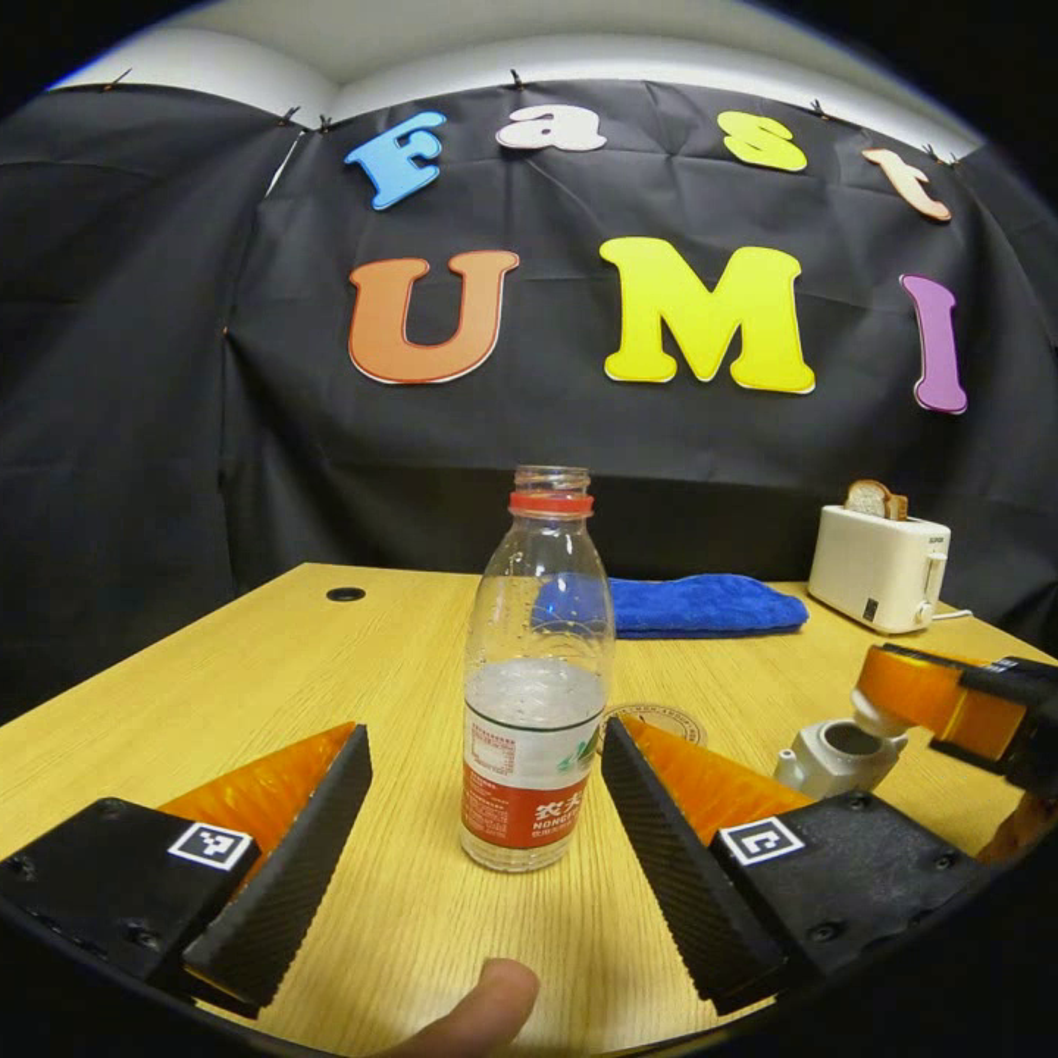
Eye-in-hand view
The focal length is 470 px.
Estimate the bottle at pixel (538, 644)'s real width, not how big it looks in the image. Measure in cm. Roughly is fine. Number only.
5

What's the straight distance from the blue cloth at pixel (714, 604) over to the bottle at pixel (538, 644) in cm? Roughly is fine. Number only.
42

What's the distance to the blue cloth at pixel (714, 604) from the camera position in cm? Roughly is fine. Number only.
49

